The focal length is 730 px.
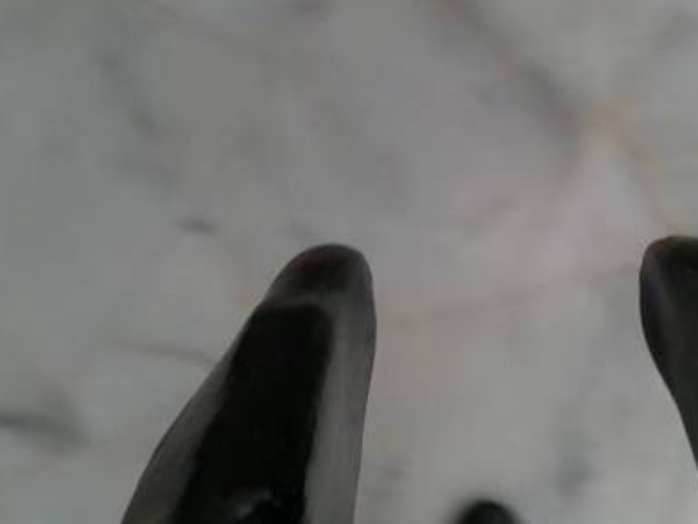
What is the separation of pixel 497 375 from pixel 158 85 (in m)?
0.501

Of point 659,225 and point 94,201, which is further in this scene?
point 94,201

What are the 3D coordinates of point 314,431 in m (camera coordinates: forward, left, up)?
(0.062, 0.003, -0.014)

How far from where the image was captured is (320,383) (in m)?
0.066

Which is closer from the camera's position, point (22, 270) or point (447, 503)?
point (447, 503)

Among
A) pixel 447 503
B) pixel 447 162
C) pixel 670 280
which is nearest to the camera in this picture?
pixel 670 280

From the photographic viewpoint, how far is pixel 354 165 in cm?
78.5

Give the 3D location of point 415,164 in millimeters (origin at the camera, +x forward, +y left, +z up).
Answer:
(769, -71, 105)

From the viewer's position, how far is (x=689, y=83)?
717mm

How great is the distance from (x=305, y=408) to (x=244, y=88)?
0.793 meters

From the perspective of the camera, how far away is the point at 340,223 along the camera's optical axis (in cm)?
77.8

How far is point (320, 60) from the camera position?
31.79 inches

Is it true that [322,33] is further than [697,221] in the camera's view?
Yes

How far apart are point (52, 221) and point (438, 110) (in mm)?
449

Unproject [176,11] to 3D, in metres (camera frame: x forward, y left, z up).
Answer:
(0.848, 0.200, 0.292)

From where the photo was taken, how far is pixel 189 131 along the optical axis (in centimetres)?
82.7

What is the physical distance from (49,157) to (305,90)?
303mm

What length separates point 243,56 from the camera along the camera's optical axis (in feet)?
2.707

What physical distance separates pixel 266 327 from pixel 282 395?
11 millimetres

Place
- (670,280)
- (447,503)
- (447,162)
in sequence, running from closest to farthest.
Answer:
(670,280)
(447,503)
(447,162)

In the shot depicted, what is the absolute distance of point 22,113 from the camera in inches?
34.21

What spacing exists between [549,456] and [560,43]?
0.429 metres

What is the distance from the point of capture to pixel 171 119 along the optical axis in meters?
0.833
